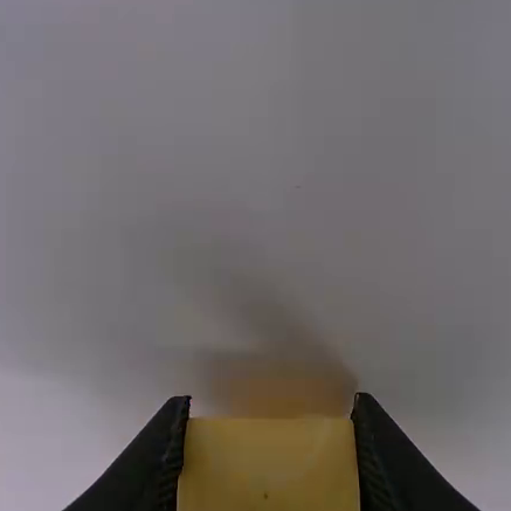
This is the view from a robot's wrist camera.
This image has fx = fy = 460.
The yellow block at 256,472 sits 0.083 m from the camera.
